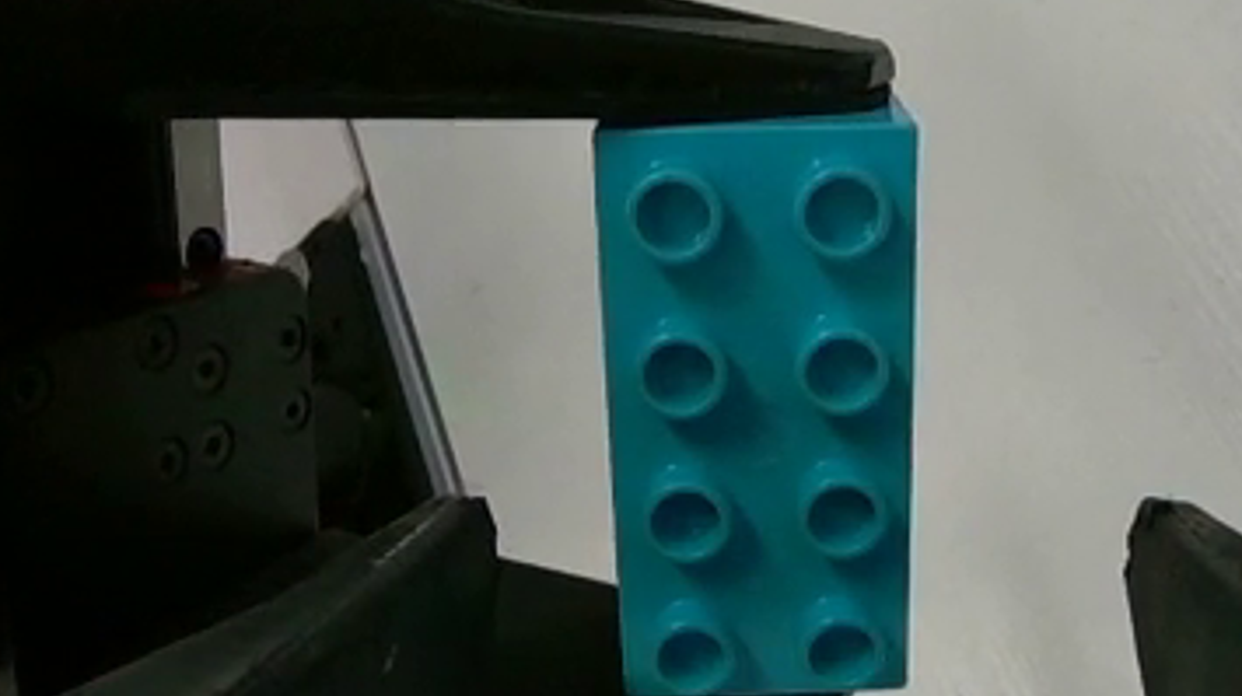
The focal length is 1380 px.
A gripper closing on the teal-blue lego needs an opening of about 3 centimeters.
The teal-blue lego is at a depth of 14 centimeters.
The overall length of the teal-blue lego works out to 6 centimeters.
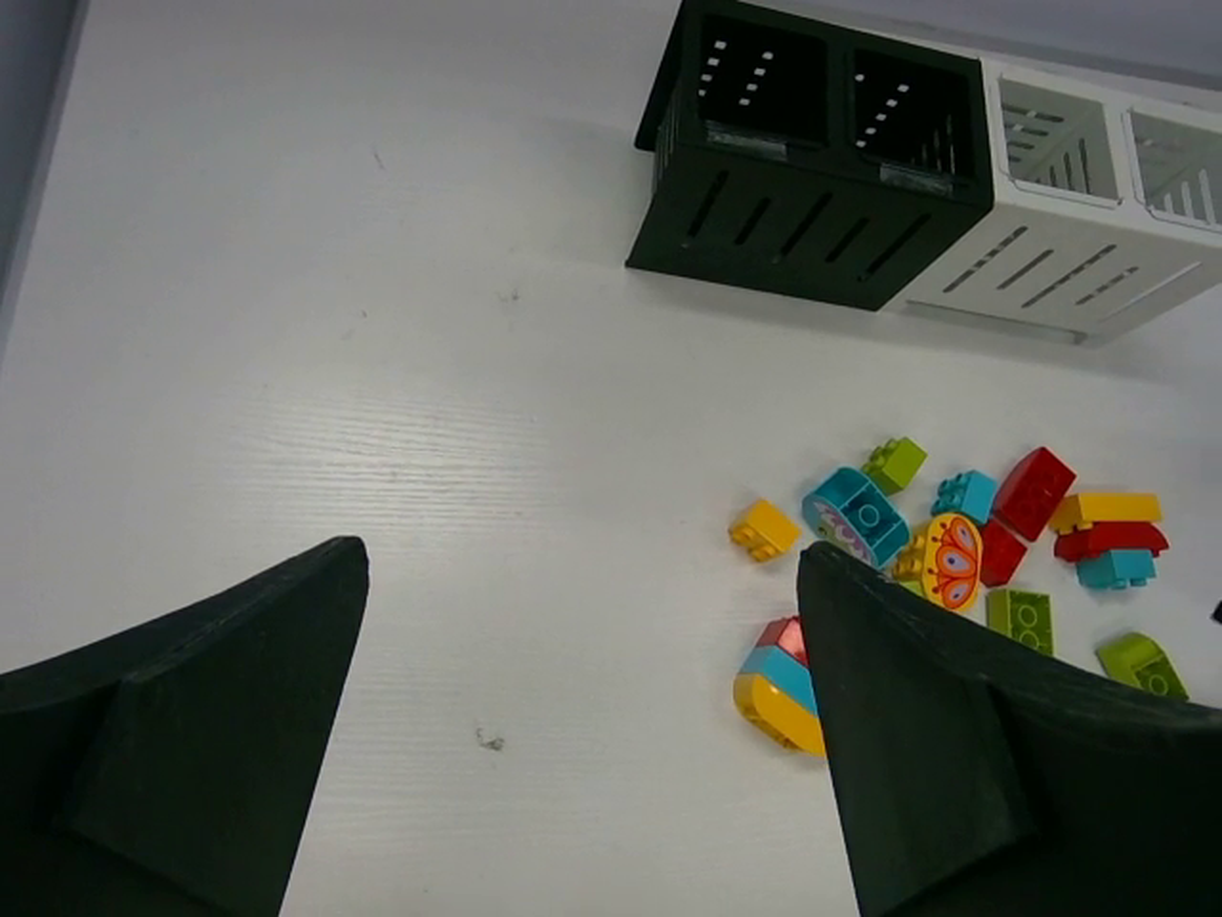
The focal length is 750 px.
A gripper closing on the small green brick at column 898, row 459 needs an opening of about 4 centimeters.
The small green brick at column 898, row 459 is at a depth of 47 centimeters.
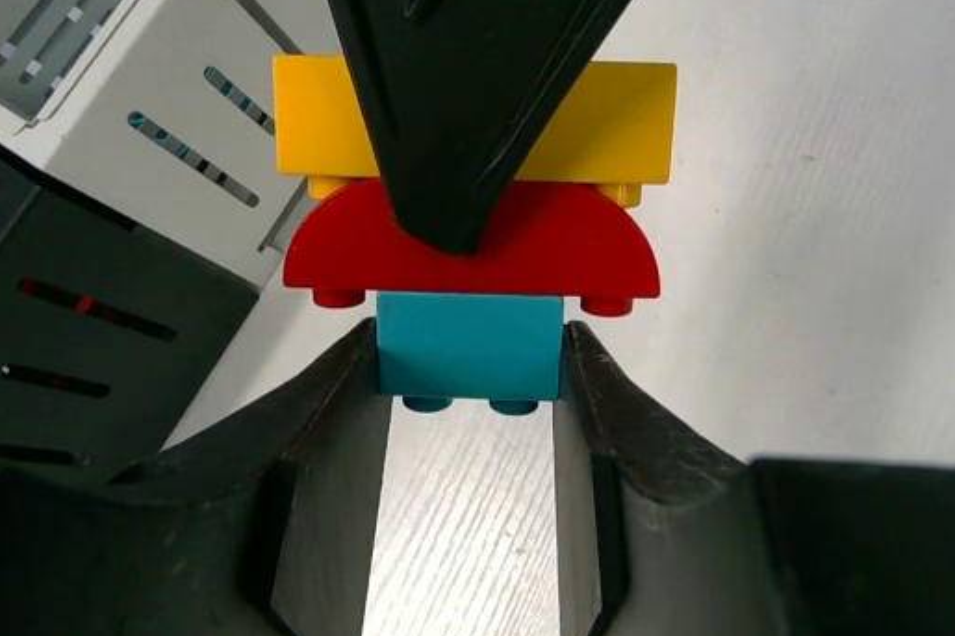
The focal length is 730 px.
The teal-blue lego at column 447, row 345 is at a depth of 12 centimeters.
